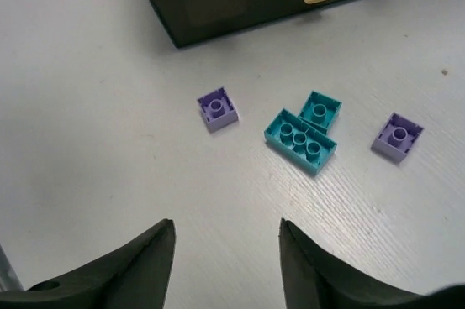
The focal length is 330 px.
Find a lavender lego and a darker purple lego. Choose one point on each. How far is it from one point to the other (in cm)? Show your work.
Lavender lego: pixel (219, 111), depth ≈ 33.4 cm
Darker purple lego: pixel (400, 133), depth ≈ 30.5 cm
Gap across the image ≈ 17.3 cm
Depth gap = 33.4 - 30.5 = 2.9 cm
Total distance = √(gap across the image² + depth gap²) = √(17.3² + 2.9²) = 17.5 cm
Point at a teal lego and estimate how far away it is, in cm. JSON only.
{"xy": [289, 135], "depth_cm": 31.8}
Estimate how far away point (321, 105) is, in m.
0.32
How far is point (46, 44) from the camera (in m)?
0.42
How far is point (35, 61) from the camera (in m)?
0.42
